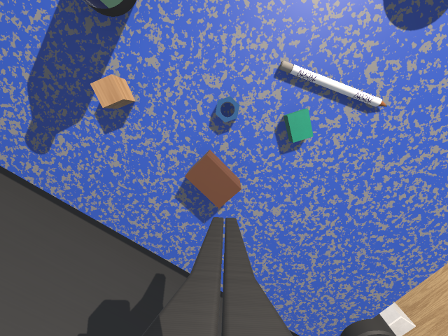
the block at (298, 125) separation from fingertips: 15.6 centimetres
the pen lateral position vs fingertips: 11.6 centimetres right
Camera frame vertical offset sign from the gripper's centerline for the nut: Up
